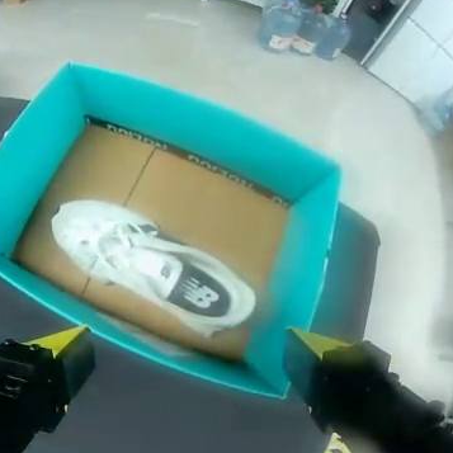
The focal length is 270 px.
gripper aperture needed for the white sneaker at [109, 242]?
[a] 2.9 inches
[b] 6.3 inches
a
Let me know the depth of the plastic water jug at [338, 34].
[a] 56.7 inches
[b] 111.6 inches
a
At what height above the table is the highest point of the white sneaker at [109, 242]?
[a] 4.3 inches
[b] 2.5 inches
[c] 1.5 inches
a
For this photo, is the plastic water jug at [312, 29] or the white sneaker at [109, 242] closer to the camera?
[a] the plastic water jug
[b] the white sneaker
b
